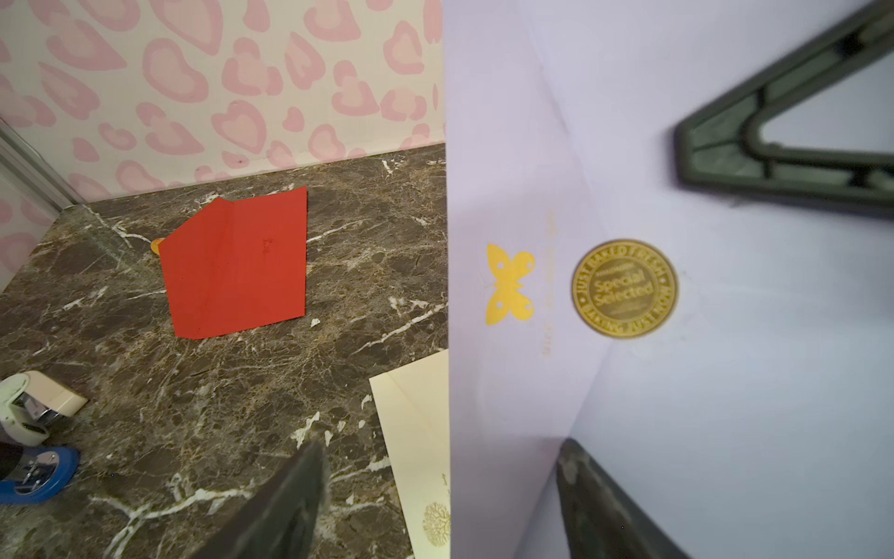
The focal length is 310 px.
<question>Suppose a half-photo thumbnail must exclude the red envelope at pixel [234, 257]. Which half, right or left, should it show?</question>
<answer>Right</answer>
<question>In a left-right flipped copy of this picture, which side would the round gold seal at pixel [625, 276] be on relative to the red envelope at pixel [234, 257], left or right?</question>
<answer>Left</answer>
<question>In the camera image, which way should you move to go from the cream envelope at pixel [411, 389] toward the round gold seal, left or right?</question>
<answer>Right</answer>
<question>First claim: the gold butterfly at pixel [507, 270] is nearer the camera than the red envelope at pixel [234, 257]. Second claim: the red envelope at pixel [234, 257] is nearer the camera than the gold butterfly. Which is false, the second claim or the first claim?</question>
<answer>The second claim</answer>
